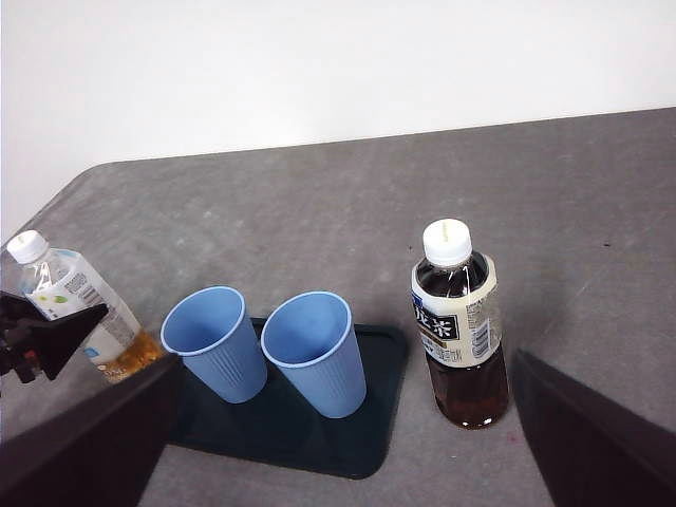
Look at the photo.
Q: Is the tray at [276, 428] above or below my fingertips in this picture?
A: below
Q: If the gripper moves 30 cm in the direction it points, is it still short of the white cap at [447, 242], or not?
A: no
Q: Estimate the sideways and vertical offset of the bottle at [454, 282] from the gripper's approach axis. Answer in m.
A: right 0.07 m / down 0.06 m
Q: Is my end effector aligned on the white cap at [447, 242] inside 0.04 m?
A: no
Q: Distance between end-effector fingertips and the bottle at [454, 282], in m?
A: 0.21 m
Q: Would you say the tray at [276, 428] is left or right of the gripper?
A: left
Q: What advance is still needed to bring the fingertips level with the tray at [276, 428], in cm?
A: 27 cm
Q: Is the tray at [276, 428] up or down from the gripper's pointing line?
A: down
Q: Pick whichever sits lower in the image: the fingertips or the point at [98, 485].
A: the point at [98, 485]
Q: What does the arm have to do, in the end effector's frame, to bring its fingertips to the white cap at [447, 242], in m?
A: right 0.06 m / down 0.03 m / forward 0.19 m
